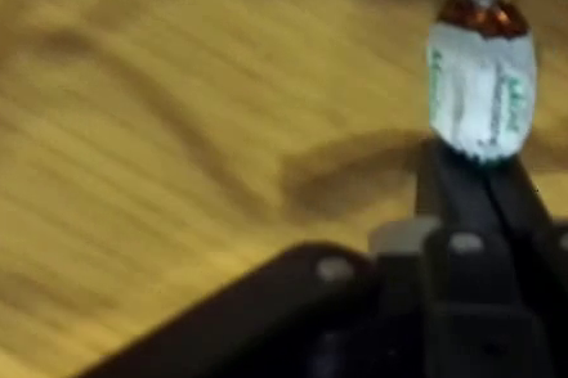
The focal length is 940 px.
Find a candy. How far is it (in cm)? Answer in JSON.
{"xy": [482, 54], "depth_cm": 15.4}
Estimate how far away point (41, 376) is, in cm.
23.7
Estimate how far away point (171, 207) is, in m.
0.210
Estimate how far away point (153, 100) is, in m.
0.199
